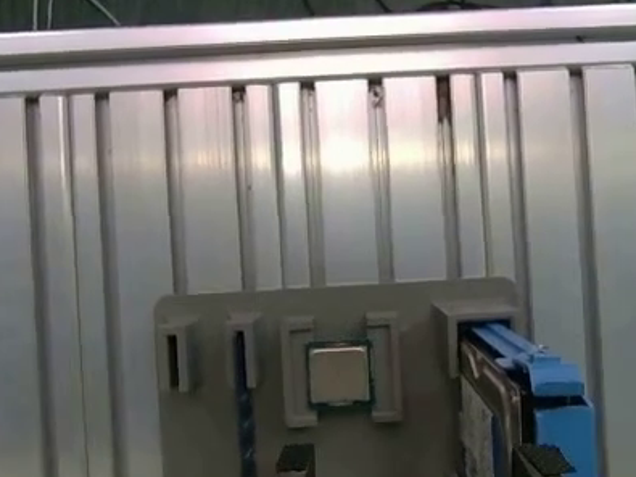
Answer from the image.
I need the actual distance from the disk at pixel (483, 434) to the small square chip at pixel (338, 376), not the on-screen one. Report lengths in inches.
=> 4 in.
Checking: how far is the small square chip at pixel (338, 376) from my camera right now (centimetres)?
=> 35 cm.
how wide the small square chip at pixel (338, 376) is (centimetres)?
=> 3 cm.
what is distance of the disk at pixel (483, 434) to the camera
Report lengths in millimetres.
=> 277 mm.
